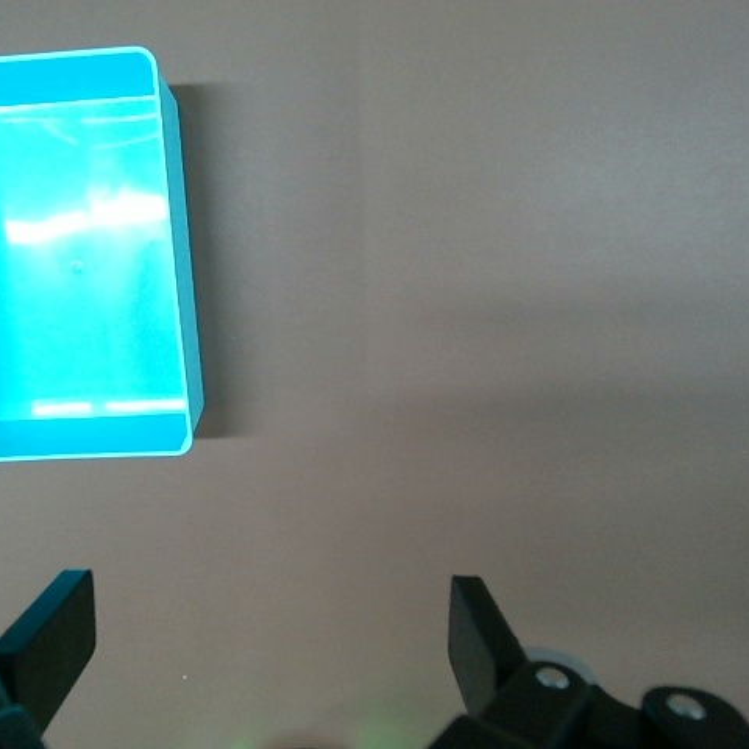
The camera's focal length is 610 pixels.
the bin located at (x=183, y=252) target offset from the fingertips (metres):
0.10 to the left, 0.14 up, 0.39 forward
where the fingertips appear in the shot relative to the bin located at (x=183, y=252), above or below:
below
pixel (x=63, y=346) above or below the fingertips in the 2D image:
above
